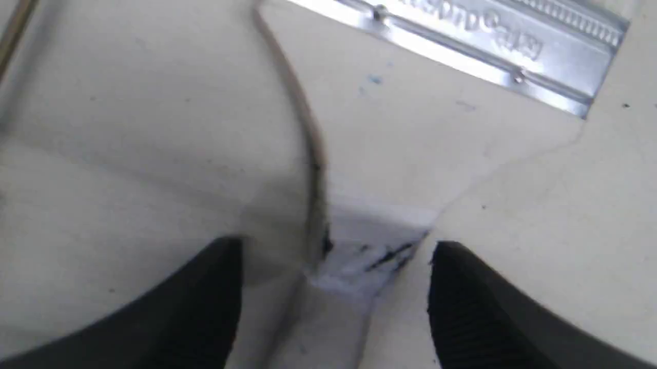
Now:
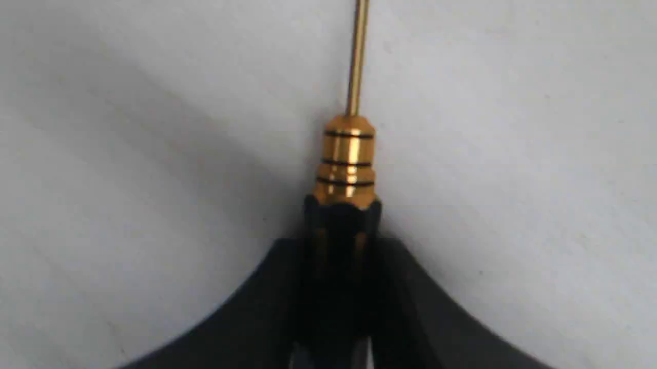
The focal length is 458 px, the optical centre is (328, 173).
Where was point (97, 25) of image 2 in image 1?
out of view
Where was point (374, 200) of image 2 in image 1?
moved
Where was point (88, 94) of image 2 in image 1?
out of view
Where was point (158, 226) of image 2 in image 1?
out of view
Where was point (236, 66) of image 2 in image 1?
out of view
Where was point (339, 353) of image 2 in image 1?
on the gripper
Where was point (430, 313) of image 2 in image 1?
on the gripper
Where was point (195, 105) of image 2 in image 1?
out of view
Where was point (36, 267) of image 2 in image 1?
out of view
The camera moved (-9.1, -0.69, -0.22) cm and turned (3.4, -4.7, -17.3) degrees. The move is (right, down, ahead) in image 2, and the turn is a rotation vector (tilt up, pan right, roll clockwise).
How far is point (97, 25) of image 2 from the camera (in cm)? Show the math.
Match in image 1: out of view, so can't triangulate
Estimated depth ≈ 10.7 cm
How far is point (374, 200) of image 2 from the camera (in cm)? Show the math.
Match in image 1: it moved, so can't triangulate
Estimated depth ≈ 10.8 cm
